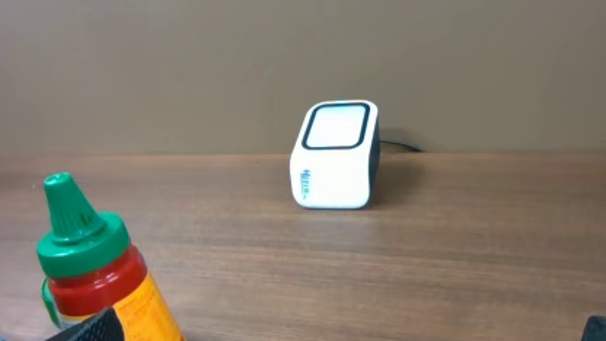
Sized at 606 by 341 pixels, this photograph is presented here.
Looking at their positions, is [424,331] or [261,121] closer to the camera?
[424,331]

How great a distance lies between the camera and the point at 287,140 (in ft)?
2.285

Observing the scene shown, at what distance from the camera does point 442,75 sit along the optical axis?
0.574 meters

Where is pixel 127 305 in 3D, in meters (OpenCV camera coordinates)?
(-0.084, 0.065, 0.238)

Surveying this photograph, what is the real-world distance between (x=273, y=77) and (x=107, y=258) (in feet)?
1.515

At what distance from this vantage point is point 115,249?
0.233 metres

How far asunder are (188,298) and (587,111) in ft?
1.597

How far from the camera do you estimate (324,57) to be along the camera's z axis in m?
0.616

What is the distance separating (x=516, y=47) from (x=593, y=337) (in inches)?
20.27

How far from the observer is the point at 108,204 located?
0.637m

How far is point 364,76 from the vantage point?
0.610m

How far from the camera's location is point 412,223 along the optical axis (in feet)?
1.540

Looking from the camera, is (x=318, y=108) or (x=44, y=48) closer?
(x=318, y=108)

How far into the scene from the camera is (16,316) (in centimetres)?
44.8

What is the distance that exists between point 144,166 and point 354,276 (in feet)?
1.471

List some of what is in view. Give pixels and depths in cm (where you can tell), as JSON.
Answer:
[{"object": "scanner", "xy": [334, 156], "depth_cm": 50.9}, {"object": "bottle", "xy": [108, 299]}]

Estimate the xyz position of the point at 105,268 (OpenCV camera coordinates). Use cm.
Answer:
(-9.1, 4.6, 23.1)

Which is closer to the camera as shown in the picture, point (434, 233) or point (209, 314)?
point (209, 314)
